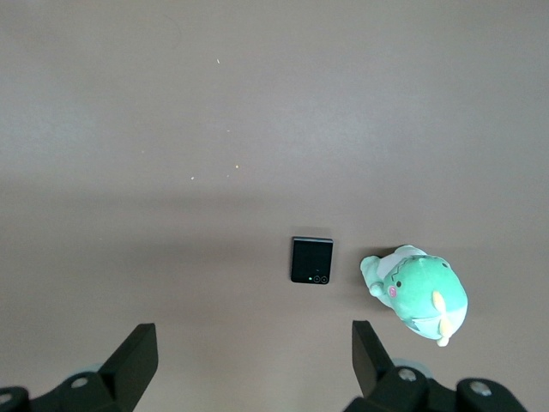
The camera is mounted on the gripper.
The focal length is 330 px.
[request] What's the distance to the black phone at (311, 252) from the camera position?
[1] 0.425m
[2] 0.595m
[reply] 2
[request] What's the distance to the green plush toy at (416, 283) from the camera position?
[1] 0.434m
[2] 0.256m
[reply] 1
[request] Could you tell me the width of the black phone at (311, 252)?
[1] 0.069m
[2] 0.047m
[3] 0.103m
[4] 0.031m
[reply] 1
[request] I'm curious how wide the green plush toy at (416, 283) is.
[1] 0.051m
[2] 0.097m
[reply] 2
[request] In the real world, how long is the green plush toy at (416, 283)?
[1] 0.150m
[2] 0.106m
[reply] 1
